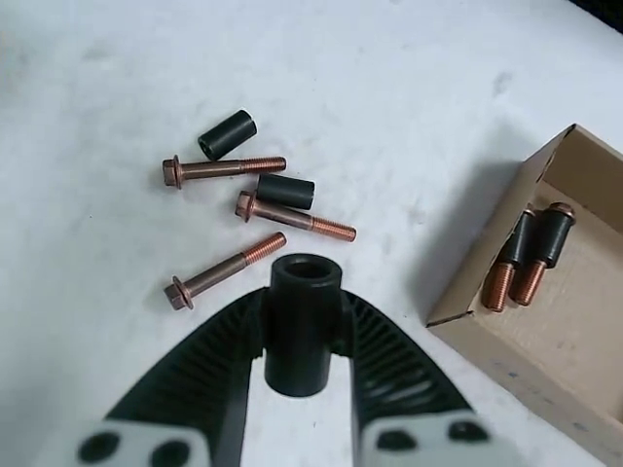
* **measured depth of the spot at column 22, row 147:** 25.6 cm
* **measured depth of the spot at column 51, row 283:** 23.5 cm
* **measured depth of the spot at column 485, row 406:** 25.3 cm
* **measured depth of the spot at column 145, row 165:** 26.5 cm
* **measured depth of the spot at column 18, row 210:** 24.4 cm
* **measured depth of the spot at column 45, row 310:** 23.0 cm
